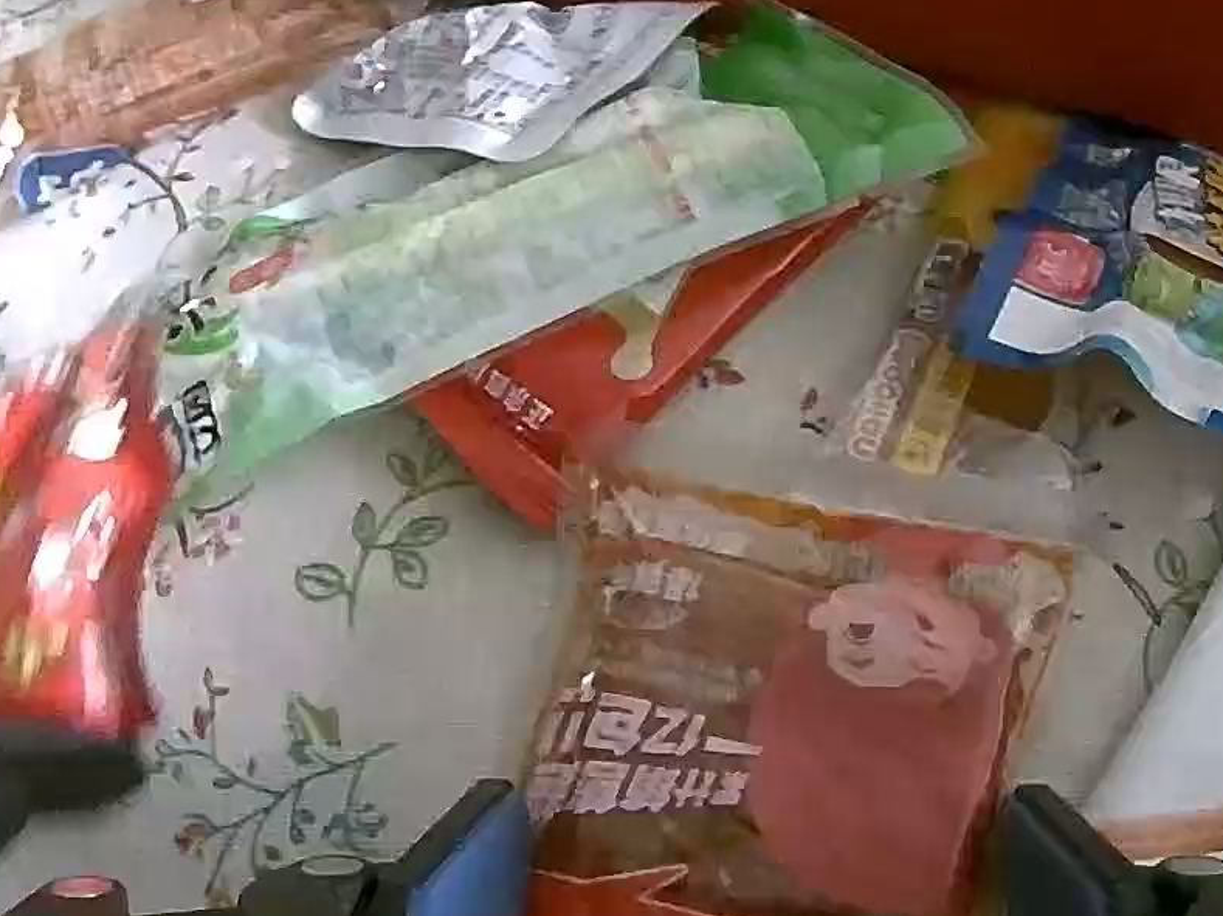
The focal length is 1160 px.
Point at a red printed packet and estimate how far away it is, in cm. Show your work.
Pixel: (788, 705)
Opposite edges: (526, 766), (982, 866)
Size in pixels = √((982 - 526)² + (866 - 766)²) = 467 px
Real size ≈ 5.7 cm
Depth = focal length × real size / size in pixels = 1160 × 5.7 / 467 = 14.2 cm
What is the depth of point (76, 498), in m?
0.166
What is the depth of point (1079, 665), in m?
0.174
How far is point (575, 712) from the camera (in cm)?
14.7
